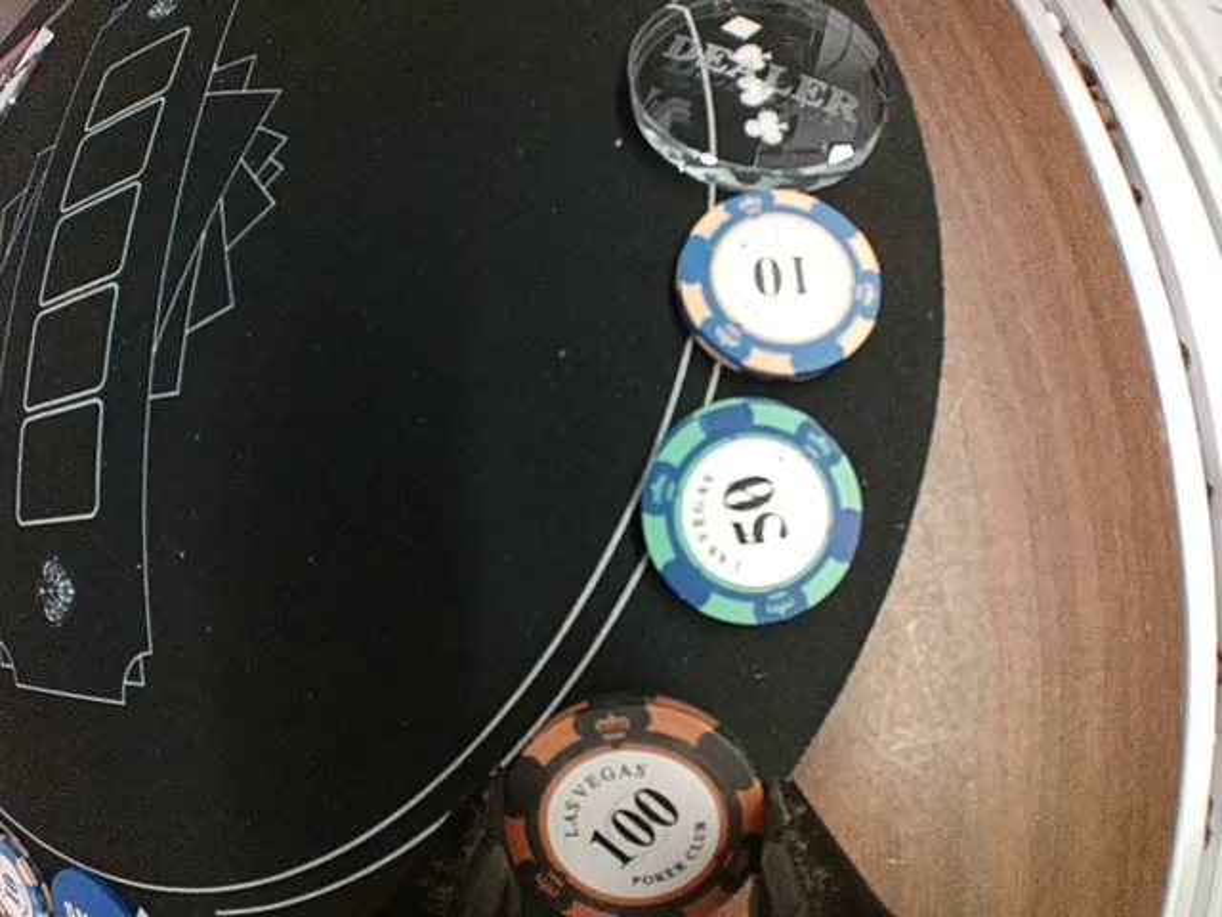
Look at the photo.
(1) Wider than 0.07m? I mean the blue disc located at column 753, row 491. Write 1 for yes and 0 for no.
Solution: 0
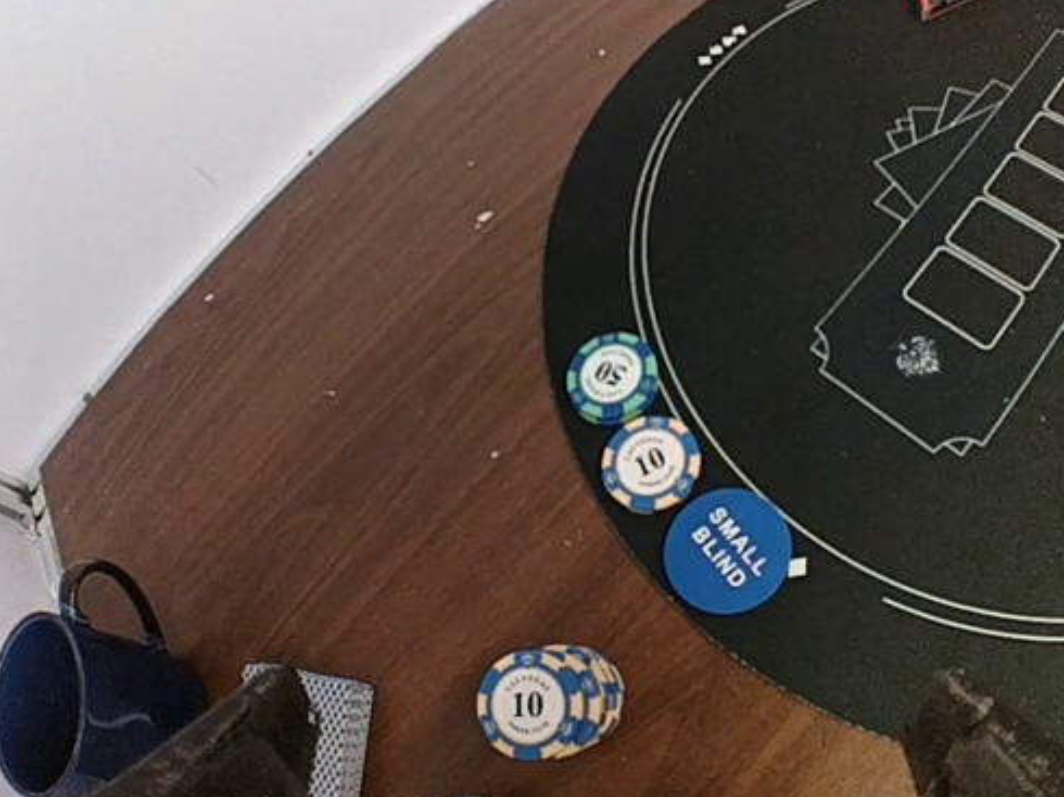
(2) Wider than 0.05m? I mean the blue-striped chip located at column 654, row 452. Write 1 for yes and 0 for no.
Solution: 0
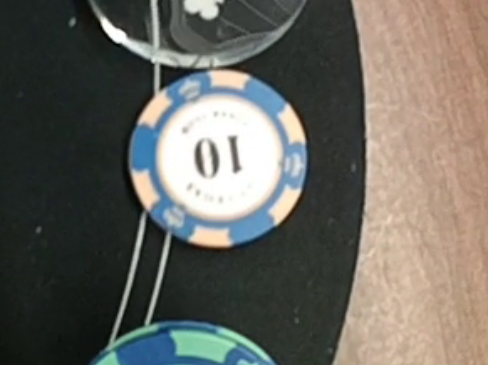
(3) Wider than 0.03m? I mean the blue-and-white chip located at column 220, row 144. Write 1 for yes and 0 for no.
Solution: 1
